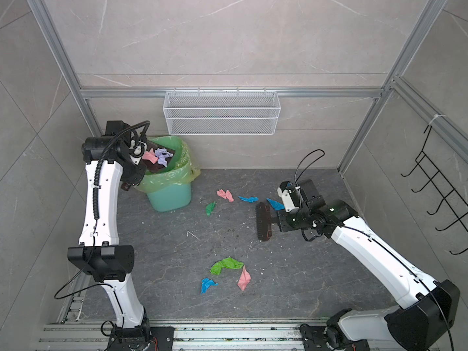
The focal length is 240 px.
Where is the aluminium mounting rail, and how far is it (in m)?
(200, 347), 0.743 m
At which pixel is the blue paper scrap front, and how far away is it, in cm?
(206, 283), 85.2 cm
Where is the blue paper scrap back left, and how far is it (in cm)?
(251, 199), 110.1 cm
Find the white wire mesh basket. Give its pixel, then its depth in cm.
(183, 117), 95.5 cm
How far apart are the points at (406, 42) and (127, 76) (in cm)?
99.2
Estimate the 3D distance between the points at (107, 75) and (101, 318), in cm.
87.1
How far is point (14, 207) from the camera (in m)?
0.66
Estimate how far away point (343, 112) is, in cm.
102.5
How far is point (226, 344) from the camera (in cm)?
74.8
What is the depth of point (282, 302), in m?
0.83
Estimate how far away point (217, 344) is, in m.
0.75
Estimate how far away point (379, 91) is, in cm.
93.8
